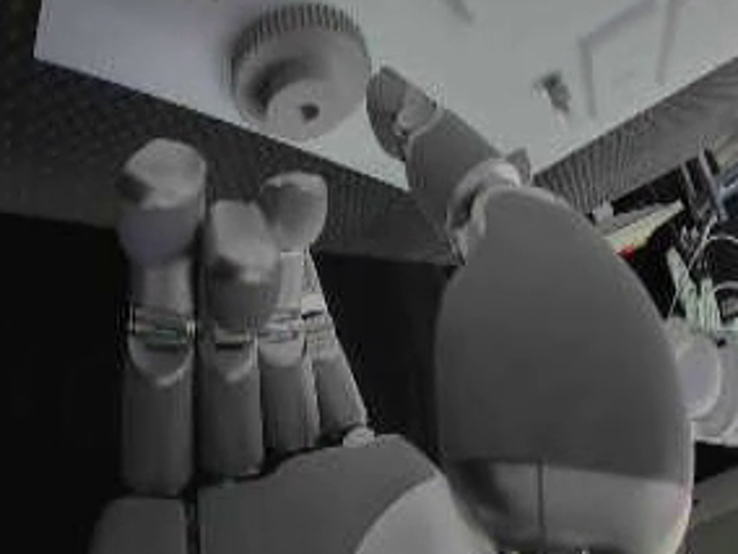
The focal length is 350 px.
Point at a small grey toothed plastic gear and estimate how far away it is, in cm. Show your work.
Pixel: (300, 71)
Edges: (279, 8), (321, 134)
Size in the image = √((321 - 279)² + (134 - 8)²) = 133 px
Actual size ≈ 4.8 cm
Depth = focal length · actual size / size in the image = 350 · 4.8 / 133 = 12.6 cm
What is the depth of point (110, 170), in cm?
16.1
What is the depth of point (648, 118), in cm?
30.0
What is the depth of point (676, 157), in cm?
47.4
